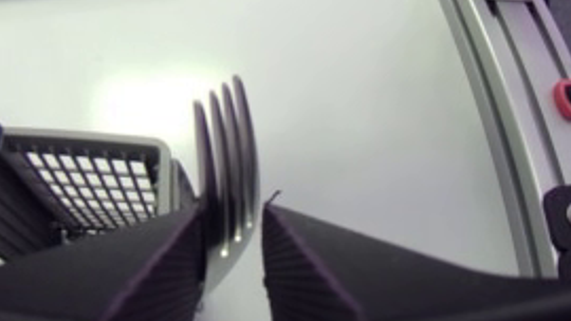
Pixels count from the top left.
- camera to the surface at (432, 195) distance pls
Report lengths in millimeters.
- That's 301 mm.
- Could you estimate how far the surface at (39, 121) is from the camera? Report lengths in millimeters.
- I'd say 289 mm.
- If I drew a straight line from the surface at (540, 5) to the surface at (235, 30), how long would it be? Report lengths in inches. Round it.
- The distance is about 10 in.
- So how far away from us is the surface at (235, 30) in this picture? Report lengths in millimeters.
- Depth: 337 mm.
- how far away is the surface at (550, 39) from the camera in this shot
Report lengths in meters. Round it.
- The surface at (550, 39) sits about 0.32 m away.
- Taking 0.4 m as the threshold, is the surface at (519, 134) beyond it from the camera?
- Nope.
